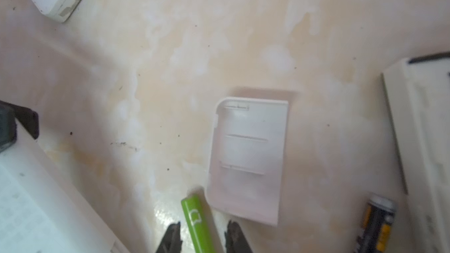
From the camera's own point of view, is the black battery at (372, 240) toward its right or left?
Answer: right
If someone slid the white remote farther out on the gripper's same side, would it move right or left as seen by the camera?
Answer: left
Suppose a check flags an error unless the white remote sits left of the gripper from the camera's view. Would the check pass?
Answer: yes
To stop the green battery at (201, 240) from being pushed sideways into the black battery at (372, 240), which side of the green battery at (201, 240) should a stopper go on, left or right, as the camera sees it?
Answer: right
